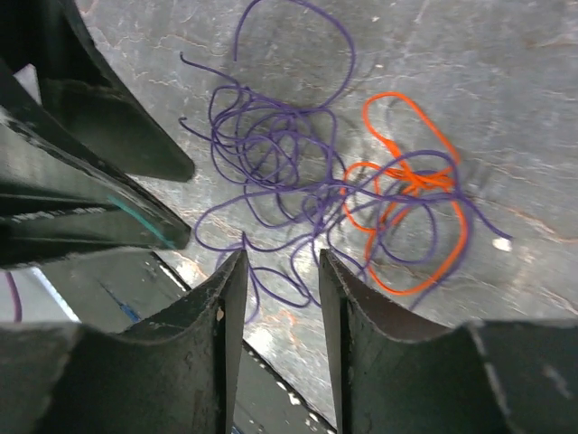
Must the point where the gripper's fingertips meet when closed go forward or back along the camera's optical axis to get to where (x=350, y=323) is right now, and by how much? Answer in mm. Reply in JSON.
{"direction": "back", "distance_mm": 66}

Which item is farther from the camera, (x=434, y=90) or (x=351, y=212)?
(x=351, y=212)

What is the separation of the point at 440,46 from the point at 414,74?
0.017 meters

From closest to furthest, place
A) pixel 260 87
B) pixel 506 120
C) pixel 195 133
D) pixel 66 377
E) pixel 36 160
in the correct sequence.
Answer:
pixel 66 377 < pixel 36 160 < pixel 506 120 < pixel 260 87 < pixel 195 133

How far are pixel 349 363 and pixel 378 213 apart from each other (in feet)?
0.409

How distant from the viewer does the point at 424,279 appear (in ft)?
0.619

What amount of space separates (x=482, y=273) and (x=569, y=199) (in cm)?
5.0

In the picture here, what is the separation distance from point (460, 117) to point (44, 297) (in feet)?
1.375

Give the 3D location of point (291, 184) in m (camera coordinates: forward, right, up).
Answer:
(0.223, 0.002, 0.021)

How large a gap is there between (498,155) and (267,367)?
0.190 meters

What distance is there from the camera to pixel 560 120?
0.156 meters

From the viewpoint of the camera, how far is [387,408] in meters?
0.062

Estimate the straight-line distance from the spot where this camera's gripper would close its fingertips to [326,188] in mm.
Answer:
76

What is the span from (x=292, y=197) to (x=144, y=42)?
0.182 m

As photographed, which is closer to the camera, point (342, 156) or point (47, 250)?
point (47, 250)

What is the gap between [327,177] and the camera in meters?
0.211

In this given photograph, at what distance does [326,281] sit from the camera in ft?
0.412

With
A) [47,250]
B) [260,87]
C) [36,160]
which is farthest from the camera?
[260,87]

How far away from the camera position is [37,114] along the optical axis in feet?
0.376

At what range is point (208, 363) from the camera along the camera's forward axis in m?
0.076

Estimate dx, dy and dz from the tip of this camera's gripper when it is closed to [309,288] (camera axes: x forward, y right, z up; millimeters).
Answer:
(73, 16, -27)

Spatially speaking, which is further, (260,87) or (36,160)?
(260,87)

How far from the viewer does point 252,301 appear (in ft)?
0.802

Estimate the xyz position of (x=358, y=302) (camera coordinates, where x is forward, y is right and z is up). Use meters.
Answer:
(0.092, 0.019, -0.022)

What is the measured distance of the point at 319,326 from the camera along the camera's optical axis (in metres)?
0.221

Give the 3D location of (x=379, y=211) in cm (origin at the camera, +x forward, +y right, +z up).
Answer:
(19.7, 5.2, 0.4)

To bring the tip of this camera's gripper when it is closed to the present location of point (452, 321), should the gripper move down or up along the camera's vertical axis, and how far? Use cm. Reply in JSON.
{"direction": "down", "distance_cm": 3.6}
